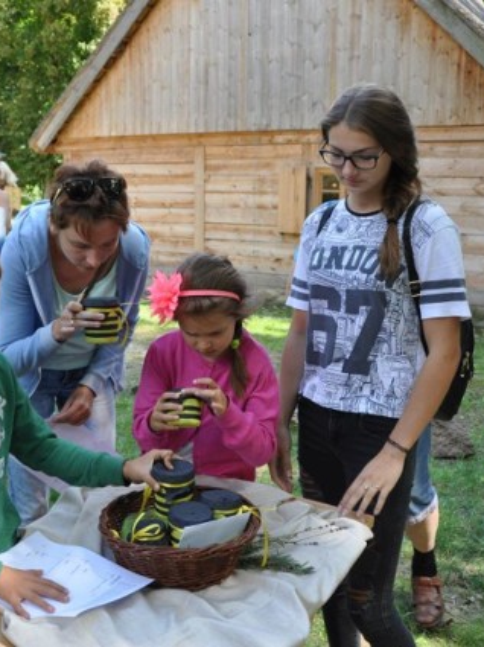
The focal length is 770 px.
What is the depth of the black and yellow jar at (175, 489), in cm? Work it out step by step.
Edge pixels: (162, 461), (162, 514)
Actual size ≈ 12.7 cm
Size in pixels = 514 - 461 = 53 px
Distance from the camera = focal length * actual size / size in pixels = 770 * 12.7 / 53 = 184.5 cm
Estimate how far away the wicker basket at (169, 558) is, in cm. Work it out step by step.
Edge pixels: (99, 516), (254, 539)
Actual size ≈ 33.4 cm
Size in pixels = sqrt((254 - 99)^2 + (539 - 516)^2) = 157 px
Distance from the camera = focal length * actual size / size in pixels = 770 * 33.4 / 157 = 163.8 cm
